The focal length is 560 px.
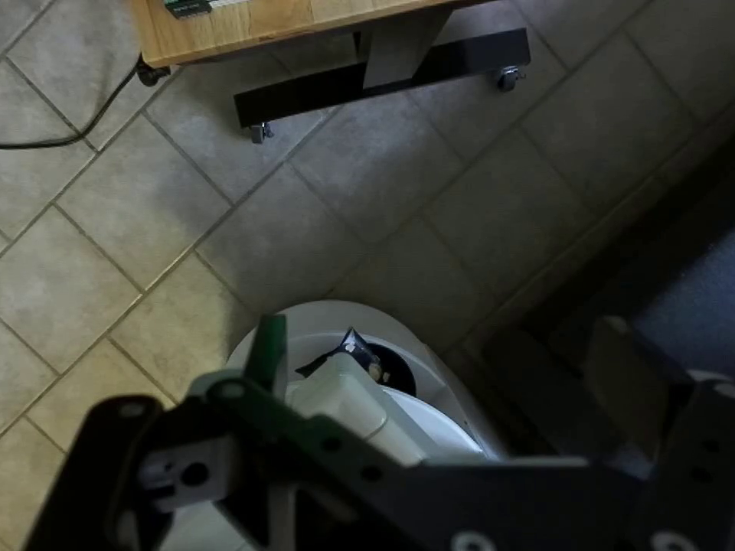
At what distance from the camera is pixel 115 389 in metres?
1.344

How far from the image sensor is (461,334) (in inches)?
52.78

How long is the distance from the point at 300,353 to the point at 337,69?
1.914 ft

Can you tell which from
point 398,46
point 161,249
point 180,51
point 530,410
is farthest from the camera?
point 161,249

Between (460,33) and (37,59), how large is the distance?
0.934m

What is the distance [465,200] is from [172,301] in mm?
726

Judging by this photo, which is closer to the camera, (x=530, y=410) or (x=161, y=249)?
(x=530, y=410)

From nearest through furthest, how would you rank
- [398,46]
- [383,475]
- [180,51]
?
[383,475]
[180,51]
[398,46]

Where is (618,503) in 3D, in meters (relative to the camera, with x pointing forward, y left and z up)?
(0.091, -0.039, -0.036)

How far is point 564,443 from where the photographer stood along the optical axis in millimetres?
1006

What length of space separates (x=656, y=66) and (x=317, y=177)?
77.6cm

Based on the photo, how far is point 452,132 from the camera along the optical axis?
4.163ft

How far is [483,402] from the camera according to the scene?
4.507ft

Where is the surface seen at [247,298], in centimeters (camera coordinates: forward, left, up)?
(131.5, 28.5, -5.4)

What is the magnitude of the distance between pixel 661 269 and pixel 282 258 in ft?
2.501

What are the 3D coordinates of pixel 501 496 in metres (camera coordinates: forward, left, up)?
(0.091, -0.021, -0.035)

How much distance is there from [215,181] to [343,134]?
31.0 centimetres

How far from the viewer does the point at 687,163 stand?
51.21 inches

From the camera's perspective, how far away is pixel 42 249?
128.8 centimetres

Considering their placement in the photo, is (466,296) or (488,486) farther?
(466,296)

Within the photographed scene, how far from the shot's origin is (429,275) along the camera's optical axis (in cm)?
131.8

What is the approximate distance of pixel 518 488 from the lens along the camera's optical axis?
93 mm

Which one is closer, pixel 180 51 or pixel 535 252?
pixel 180 51
